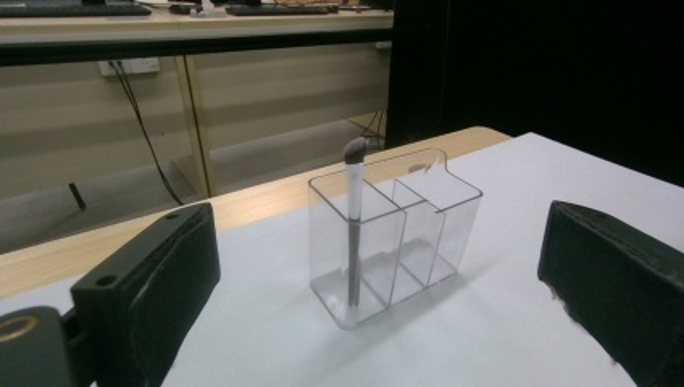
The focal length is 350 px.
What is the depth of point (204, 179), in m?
1.47
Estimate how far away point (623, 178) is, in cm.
49.1
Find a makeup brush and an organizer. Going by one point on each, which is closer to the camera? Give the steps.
Makeup brush: at (355, 149), depth ~ 17.4 cm
Organizer: at (405, 174), depth ~ 29.5 cm
Compare the depths: 17.4 < 29.5
Closer: makeup brush
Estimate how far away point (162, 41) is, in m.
0.82
